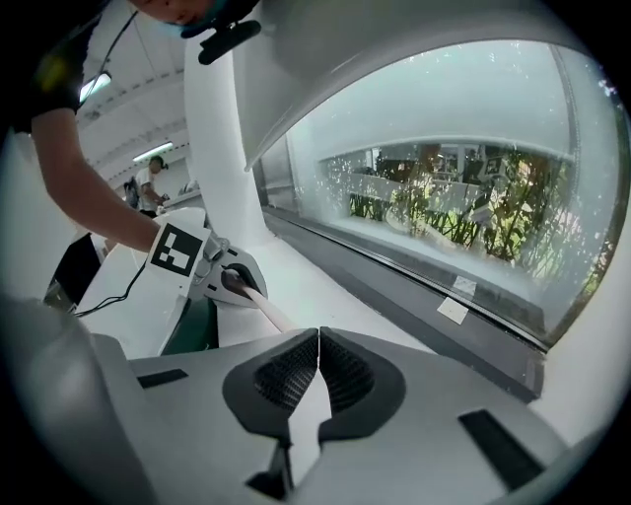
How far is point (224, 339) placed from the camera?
9.20 inches

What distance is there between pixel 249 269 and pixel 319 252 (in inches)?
7.31

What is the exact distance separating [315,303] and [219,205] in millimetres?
516

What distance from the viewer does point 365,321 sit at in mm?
240

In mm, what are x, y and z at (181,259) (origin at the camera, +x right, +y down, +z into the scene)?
(-171, 9, 150)

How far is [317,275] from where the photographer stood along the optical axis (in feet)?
1.24

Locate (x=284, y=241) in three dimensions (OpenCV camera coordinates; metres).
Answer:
(-0.139, -0.049, 0.615)

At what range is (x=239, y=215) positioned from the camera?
55.3 cm

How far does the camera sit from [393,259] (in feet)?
0.98

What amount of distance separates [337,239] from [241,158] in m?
0.47

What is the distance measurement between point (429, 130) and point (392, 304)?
0.38m

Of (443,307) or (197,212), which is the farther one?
(197,212)

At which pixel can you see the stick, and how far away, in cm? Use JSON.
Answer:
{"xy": [268, 310], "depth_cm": 20.3}

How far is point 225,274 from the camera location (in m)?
0.22

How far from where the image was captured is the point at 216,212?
50.6cm

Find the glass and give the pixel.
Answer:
(463, 217)

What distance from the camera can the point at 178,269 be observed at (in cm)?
14.7

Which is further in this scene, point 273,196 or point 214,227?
point 273,196

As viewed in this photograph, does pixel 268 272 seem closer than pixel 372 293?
No
